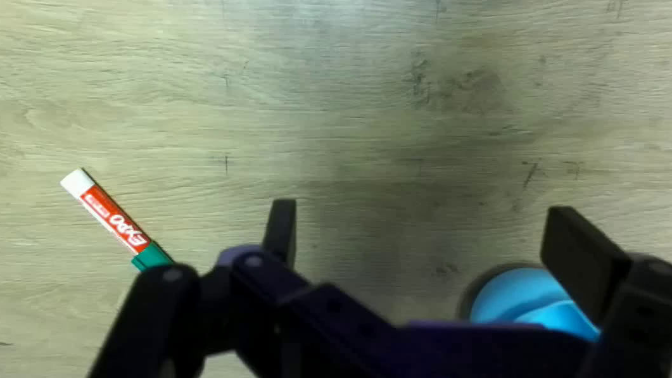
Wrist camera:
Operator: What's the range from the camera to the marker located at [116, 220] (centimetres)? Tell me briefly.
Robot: 37.2 centimeters.
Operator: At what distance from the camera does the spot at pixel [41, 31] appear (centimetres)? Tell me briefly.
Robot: About 32.4 centimeters from the camera.
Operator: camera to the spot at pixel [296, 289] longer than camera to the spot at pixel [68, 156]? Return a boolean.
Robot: false
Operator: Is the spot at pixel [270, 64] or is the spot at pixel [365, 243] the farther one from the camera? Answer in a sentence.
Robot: The spot at pixel [365, 243] is farther.
